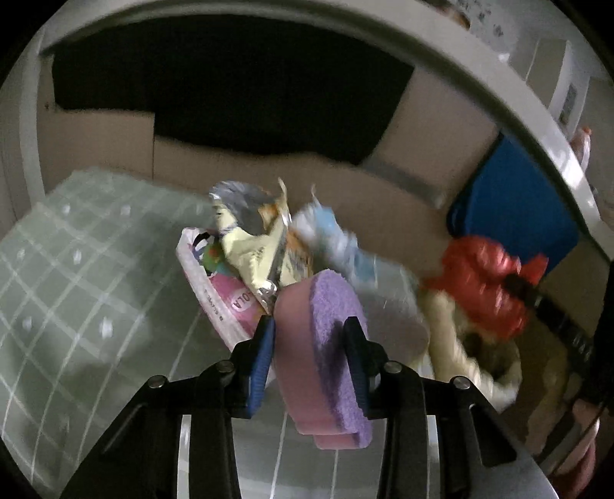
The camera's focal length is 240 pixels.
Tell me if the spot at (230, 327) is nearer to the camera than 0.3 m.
yes
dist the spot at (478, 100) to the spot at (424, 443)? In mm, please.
The distance is about 334 mm.
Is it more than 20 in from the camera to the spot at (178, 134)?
no
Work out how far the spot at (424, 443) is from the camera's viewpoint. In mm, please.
Depth: 40 mm.
